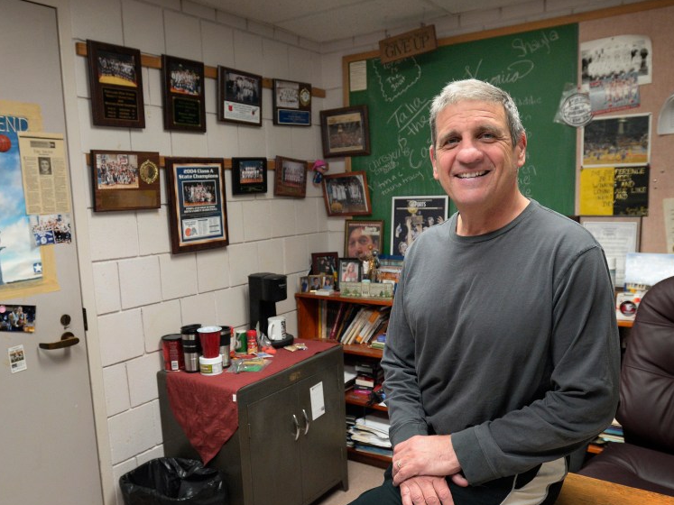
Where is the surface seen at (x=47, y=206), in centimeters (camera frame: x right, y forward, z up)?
(-117, 211, 18)

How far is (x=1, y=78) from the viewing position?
1958 mm

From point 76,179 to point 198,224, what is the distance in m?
0.68

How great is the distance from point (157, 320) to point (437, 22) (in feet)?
7.67

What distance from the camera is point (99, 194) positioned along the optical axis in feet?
7.49

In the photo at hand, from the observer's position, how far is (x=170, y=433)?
255 centimetres

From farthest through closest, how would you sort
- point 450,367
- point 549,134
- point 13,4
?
point 549,134, point 13,4, point 450,367

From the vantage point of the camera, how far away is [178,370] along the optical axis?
8.39 feet

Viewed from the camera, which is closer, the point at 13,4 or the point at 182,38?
the point at 13,4

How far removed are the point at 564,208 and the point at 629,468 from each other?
1.42m

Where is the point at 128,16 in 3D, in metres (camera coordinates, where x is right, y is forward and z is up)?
(-0.94, 2.41, 1.06)

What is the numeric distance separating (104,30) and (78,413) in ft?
5.44

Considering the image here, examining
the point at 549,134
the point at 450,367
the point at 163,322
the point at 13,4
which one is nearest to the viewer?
the point at 450,367

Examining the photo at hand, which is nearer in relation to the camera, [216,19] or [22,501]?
[22,501]

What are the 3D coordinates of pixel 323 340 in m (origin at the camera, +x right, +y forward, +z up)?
(-0.08, 3.14, -0.51)

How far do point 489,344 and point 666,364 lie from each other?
55.8 inches

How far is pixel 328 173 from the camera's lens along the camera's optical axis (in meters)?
3.72

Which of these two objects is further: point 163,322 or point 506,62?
point 506,62

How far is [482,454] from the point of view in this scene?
3.94ft

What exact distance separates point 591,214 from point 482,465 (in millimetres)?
2159

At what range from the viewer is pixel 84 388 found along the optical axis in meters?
2.26

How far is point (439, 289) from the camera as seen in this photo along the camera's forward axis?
1372 mm

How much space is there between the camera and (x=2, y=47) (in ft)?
6.42
